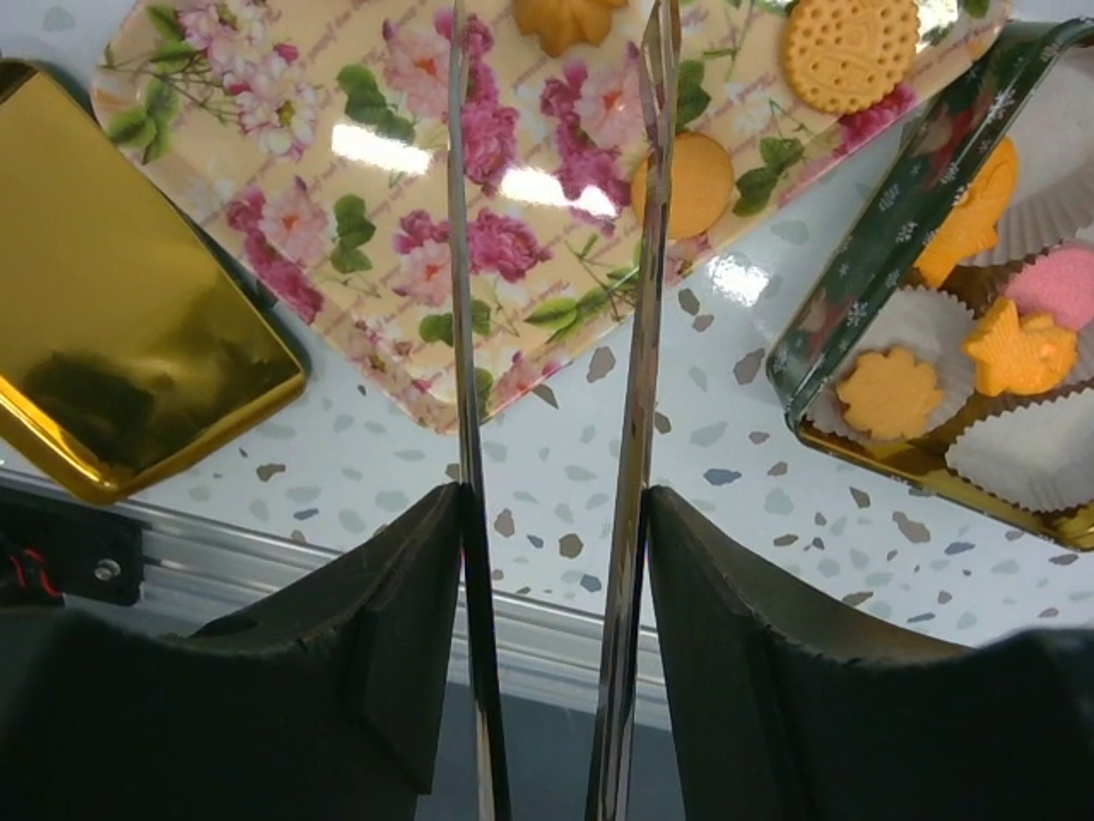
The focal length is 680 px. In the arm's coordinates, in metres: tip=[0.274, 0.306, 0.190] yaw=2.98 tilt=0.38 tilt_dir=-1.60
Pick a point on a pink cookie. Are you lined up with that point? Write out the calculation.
Pink cookie: pixel (1053, 286)
Going straight down, the gripper lands at: (578, 275)
Gap right in the picture ≈ 0.202 m
Gap up in the picture ≈ 0.004 m
Picture right, in the arm's axes = (cos(yaw), sin(yaw)) = (cos(2.98), sin(2.98)) = (-0.987, 0.161)
Picture up, in the arm's axes = (-sin(yaw), cos(yaw)) = (-0.161, -0.987)
Move = gap right * picture right + gap up * picture up = 0.202 * (-0.987, 0.161) + 0.004 * (-0.161, -0.987) = (-0.200, 0.029) m
New position = tip + move = (0.274, 0.306) + (-0.200, 0.029) = (0.074, 0.335) m
Distance to move = sqrt((-0.200)^2 + 0.029^2) = 0.202 m
Lined up (within 0.02 m)? 0.202 >= 0.02, so no
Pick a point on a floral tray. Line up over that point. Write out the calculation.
Floral tray: pixel (286, 120)
Going straight down, the gripper lands at: (578, 275)
Gap right in the picture ≈ -0.121 m
Gap up in the picture ≈ 0.064 m
Picture right, in the arm's axes = (cos(yaw), sin(yaw)) = (cos(2.98), sin(2.98)) = (-0.987, 0.161)
Picture up, in the arm's axes = (-sin(yaw), cos(yaw)) = (-0.161, -0.987)
Move = gap right * picture right + gap up * picture up = -0.121 * (-0.987, 0.161) + 0.064 * (-0.161, -0.987) = (0.109, -0.083) m
New position = tip + move = (0.274, 0.306) + (0.109, -0.083) = (0.383, 0.223) m
Distance to move = sqrt(0.109^2 + (-0.083)^2) = 0.137 m
Already lined up (within 0.02 m)? 0.137 >= 0.02, so no
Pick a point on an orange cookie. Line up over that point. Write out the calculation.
Orange cookie: pixel (848, 50)
Going straight down, the gripper lands at: (578, 275)
Gap right in the picture ≈ 0.098 m
Gap up in the picture ≈ 0.091 m
Picture right, in the arm's axes = (cos(yaw), sin(yaw)) = (cos(2.98), sin(2.98)) = (-0.987, 0.161)
Picture up, in the arm's axes = (-sin(yaw), cos(yaw)) = (-0.161, -0.987)
Move = gap right * picture right + gap up * picture up = 0.098 * (-0.987, 0.161) + 0.091 * (-0.161, -0.987) = (-0.111, -0.074) m
New position = tip + move = (0.274, 0.306) + (-0.111, -0.074) = (0.163, 0.232) m
Distance to move = sqrt((-0.111)^2 + (-0.074)^2) = 0.133 m
Already lined up (within 0.02 m)? 0.133 >= 0.02, so no
